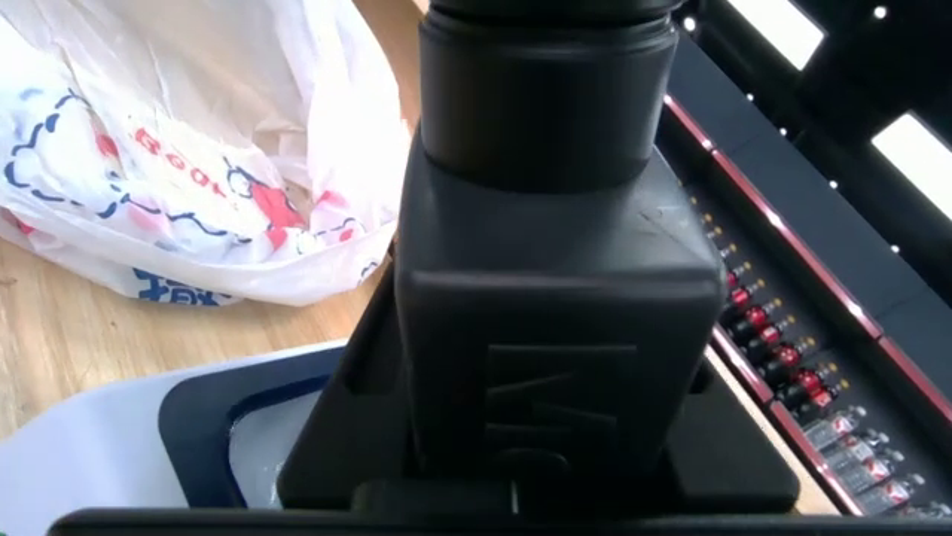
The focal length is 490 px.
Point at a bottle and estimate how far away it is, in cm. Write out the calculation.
Position in the image: (887, 496)
Endpoints: (860, 508), (924, 481)
Size in pixels = √((924 - 860)² + (508 - 481)²) = 69 px
Physical size ≈ 22.3 cm
Distance = focal length × physical size / size in pixels = 490 × 22.3 / 69 = 158.4 cm
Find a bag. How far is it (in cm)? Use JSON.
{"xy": [203, 128], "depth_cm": 31.0}
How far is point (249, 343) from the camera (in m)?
0.221
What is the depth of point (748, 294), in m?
1.958
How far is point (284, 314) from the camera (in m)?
0.259
